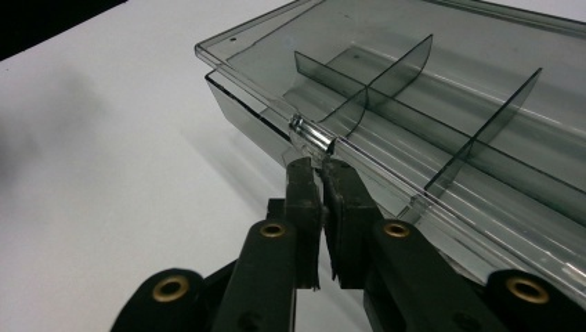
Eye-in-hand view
- the spot at pixel (559, 111)/the spot at pixel (377, 56) closer to camera: the spot at pixel (559, 111)
- the divided box @ (427, 118)/the spot at pixel (261, 249) closer to camera: the spot at pixel (261, 249)
- the spot at pixel (460, 253)/the spot at pixel (440, 80) closer to camera: the spot at pixel (460, 253)
- the spot at pixel (64, 152)/the spot at pixel (431, 44) closer to camera: the spot at pixel (431, 44)
- Euclidean distance the spot at pixel (64, 152) to the divided box @ (427, 118): 24.5 centimeters
